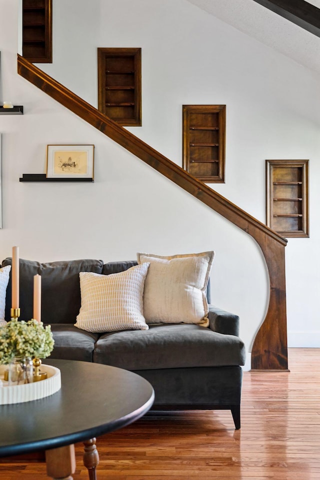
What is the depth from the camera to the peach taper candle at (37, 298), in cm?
152.0
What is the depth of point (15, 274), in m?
1.527
